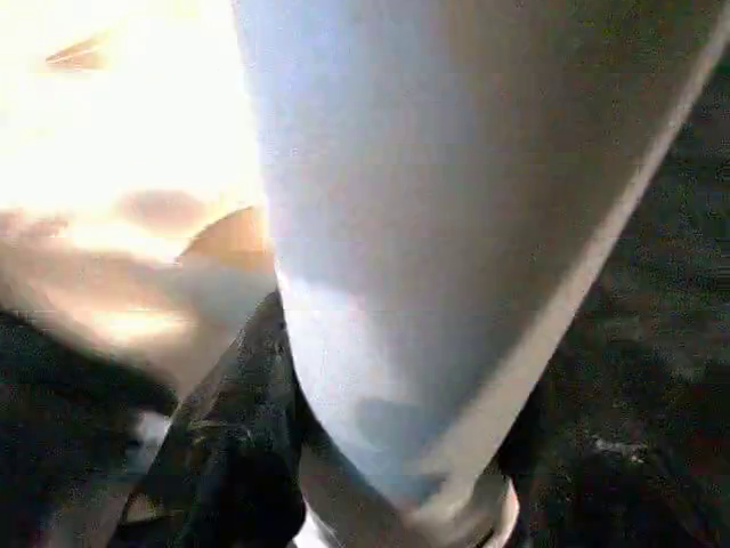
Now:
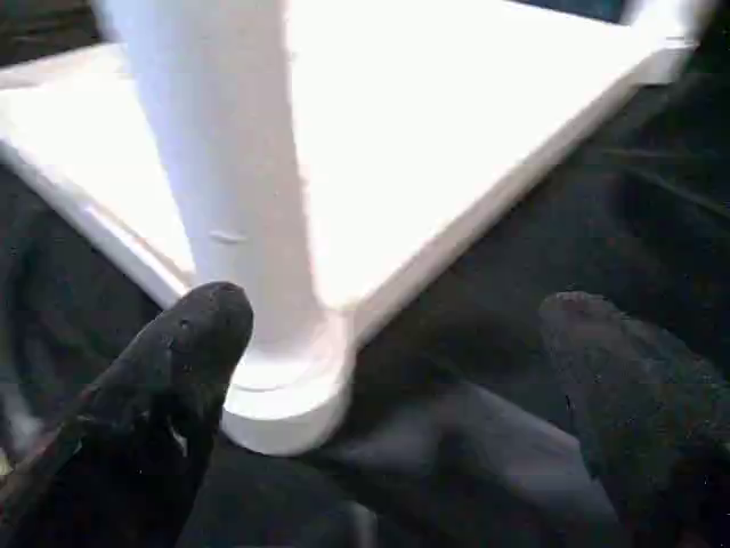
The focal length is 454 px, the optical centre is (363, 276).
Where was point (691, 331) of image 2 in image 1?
out of view
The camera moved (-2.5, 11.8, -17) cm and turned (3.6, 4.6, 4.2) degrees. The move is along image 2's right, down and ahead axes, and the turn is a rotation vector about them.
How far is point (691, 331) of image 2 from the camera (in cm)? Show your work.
In image 1: out of view, so can't triangulate
Depth ~ 24.9 cm
